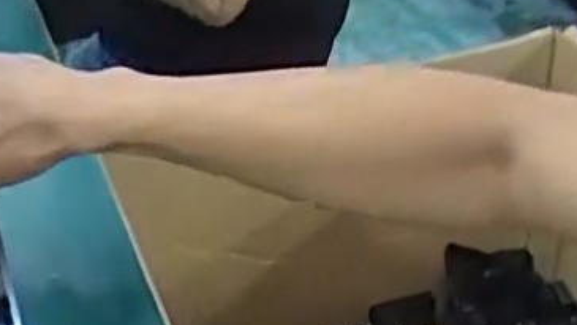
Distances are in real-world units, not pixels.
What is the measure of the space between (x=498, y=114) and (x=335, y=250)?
21.23 inches

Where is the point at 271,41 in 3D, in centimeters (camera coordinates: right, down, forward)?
(-2.0, -13.6, 115.2)

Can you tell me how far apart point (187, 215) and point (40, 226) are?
0.964 feet

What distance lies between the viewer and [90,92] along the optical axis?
56.0 cm

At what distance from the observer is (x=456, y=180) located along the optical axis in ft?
1.72

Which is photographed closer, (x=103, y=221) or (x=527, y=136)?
(x=527, y=136)

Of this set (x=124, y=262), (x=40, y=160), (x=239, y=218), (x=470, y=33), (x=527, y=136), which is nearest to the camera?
(x=527, y=136)

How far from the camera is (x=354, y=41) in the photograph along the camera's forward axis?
7.895ft

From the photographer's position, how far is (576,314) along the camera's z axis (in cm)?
104.8

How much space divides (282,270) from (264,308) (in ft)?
0.16

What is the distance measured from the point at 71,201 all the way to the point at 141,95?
129mm

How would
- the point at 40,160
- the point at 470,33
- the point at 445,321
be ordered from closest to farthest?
the point at 40,160 < the point at 445,321 < the point at 470,33

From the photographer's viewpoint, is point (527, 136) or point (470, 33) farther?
point (470, 33)

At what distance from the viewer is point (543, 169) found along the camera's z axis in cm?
51.9

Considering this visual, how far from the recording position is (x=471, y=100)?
0.53 m

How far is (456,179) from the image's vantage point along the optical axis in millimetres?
523

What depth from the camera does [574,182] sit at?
1.717 feet

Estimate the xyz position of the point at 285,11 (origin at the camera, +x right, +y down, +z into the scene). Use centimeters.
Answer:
(-0.4, -16.7, 112.8)

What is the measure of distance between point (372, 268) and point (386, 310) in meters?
0.05

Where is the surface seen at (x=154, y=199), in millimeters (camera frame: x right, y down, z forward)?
(-119, 33, 901)

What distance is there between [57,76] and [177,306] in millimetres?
464

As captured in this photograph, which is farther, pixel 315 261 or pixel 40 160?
pixel 315 261

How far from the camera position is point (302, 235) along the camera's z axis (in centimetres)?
101.2
